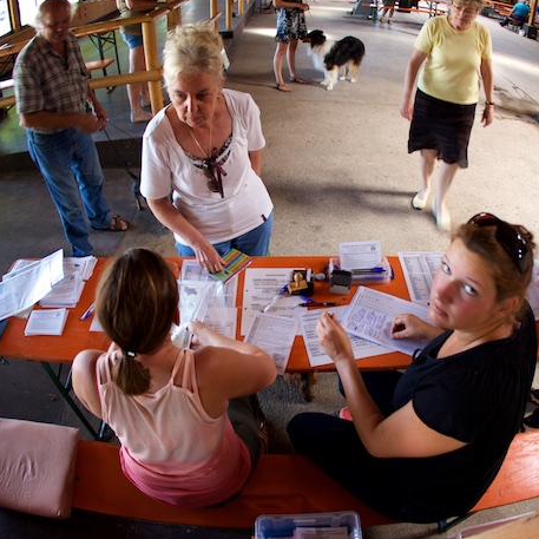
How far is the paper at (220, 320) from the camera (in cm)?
215.2
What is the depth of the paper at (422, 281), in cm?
245.3
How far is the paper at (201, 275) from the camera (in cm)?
233.6
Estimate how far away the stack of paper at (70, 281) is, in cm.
234.2
